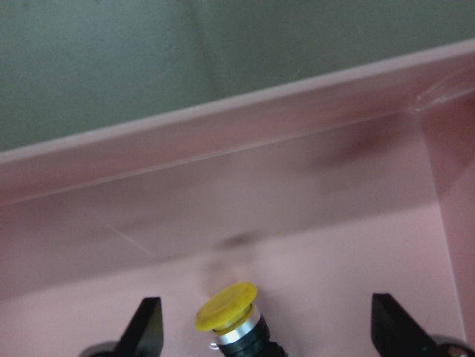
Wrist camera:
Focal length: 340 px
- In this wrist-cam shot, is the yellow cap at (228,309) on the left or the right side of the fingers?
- left
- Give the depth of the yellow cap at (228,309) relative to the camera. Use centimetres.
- 18.0 centimeters
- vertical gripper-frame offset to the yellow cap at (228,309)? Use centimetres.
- down by 1.2 centimeters
